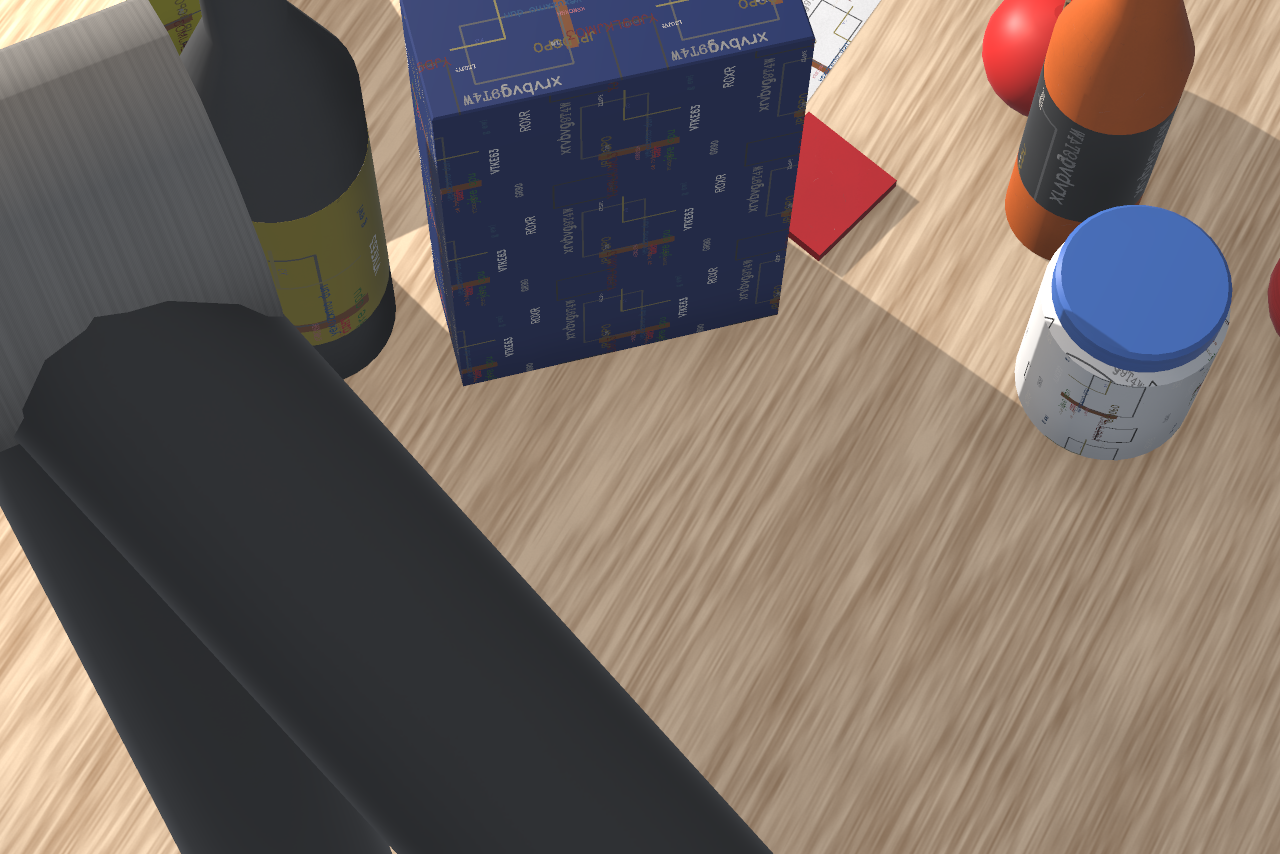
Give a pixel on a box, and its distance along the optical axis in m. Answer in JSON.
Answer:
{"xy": [604, 168], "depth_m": 0.997}

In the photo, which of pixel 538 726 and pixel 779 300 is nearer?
pixel 538 726

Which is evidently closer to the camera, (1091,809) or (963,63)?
(1091,809)

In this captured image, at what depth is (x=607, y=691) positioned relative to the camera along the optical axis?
491 millimetres

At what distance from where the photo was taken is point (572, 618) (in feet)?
3.591

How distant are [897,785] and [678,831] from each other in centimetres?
59.7

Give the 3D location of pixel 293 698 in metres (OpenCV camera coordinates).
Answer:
(-0.066, 0.051, 0.477)

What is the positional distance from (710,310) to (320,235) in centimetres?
19.9

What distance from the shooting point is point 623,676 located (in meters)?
1.084

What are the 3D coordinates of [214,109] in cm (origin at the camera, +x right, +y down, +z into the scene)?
(-16.1, -12.0, 95.4)

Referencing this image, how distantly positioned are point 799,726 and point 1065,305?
211mm

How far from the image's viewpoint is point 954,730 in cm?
107.6

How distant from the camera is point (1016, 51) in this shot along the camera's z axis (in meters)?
1.159

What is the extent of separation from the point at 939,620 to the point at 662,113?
0.884ft

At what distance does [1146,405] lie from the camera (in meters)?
1.072

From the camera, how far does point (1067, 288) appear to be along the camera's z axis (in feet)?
3.446

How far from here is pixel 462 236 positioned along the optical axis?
1017 mm
